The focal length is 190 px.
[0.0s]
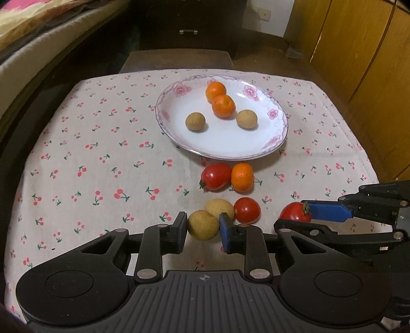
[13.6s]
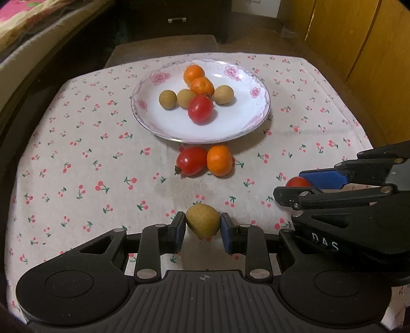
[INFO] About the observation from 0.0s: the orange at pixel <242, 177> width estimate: 3 centimeters.
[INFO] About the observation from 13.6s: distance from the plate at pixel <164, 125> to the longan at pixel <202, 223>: 14 centimeters.
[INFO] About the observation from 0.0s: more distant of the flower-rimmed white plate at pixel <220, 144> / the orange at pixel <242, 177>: The flower-rimmed white plate.
